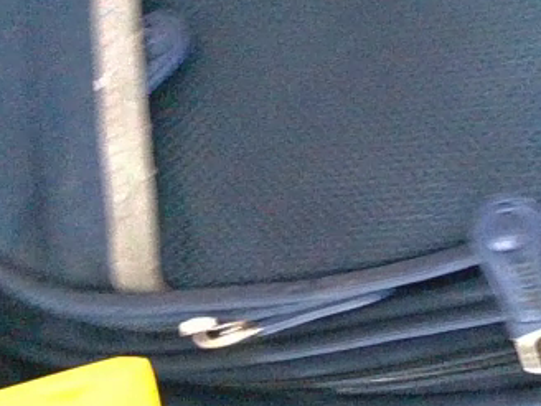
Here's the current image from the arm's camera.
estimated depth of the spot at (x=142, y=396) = 94 millimeters
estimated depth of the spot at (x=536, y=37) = 141 millimeters
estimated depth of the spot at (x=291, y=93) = 154 millimeters
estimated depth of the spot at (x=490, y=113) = 140 millimeters
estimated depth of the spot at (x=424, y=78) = 145 millimeters
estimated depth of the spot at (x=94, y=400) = 81 millimeters
